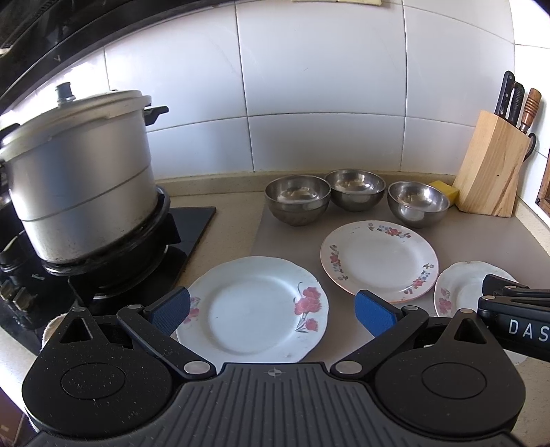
Q1. ok so the big pot at (77, 165) and the white plate at (384, 258), which one is further away from the camera in this shot
A1. The white plate

Q2. What's the actual width across the steel bowl at (296, 207)?
A2. About 10.0 cm

Q3. How far is the wooden knife block at (485, 180) from the white plate at (384, 258)?
A3. About 30.4 cm

Q4. Estimate the camera's range to the steel bowl at (296, 207).
A4. About 38.5 cm

